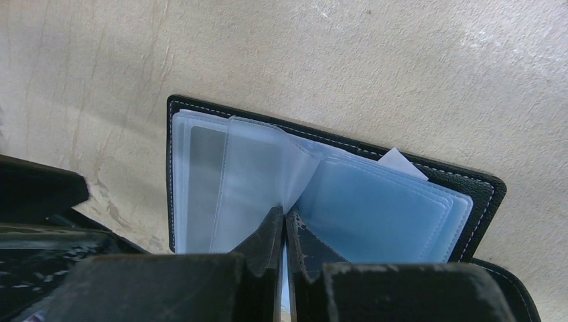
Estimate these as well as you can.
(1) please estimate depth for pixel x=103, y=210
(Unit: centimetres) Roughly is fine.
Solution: 21 cm
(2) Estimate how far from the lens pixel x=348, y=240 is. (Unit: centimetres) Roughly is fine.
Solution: 14 cm
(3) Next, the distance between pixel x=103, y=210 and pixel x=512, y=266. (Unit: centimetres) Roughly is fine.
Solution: 25 cm
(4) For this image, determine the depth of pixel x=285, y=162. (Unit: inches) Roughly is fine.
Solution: 5 in
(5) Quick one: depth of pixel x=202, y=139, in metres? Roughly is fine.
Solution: 0.15 m
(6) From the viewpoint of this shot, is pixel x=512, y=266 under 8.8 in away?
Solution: yep
